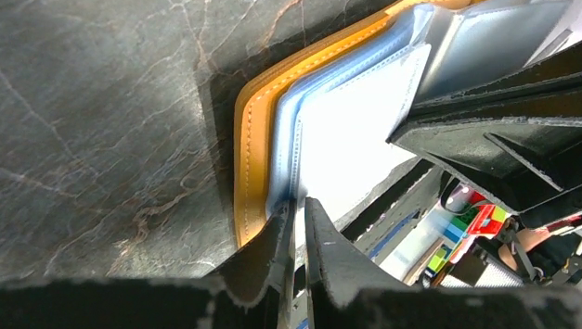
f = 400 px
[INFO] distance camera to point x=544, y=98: 14.8 cm
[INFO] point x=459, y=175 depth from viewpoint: 17.5 cm
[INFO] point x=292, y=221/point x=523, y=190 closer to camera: point x=292, y=221
